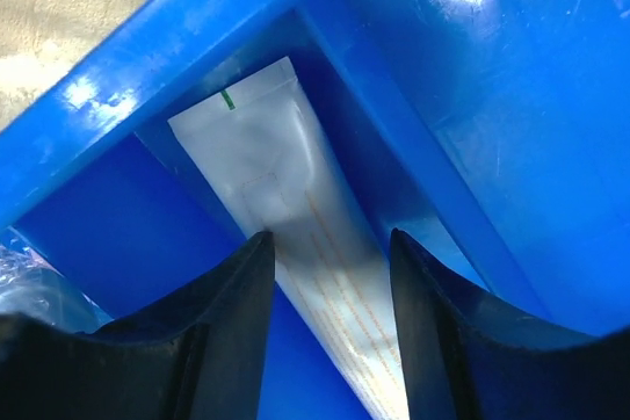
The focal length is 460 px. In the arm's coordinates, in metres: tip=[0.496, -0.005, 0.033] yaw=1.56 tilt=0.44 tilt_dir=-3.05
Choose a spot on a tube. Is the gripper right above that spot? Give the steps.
Tube: at (268, 165)
Where the gripper would land: (330, 238)
Gap right in the picture ≈ -0.017 m
Gap up in the picture ≈ 0.028 m
Picture right, in the arm's axes = (cos(yaw), sin(yaw)) = (cos(1.56), sin(1.56)) = (0.011, 1.000)
Picture up, in the arm's axes = (-sin(yaw), cos(yaw)) = (-1.000, 0.011)
Move = gap right × picture right + gap up × picture up = -0.017 × (0.011, 1.000) + 0.028 × (-1.000, 0.011) = (-0.028, -0.017) m
Target = tip + move = (0.496, -0.005) + (-0.028, -0.017) = (0.468, -0.022) m
Distance to move = √((-0.028)² + (-0.017)²) = 0.033 m
Lined up (within 0.02 m)? 0.033 ≥ 0.02, so no
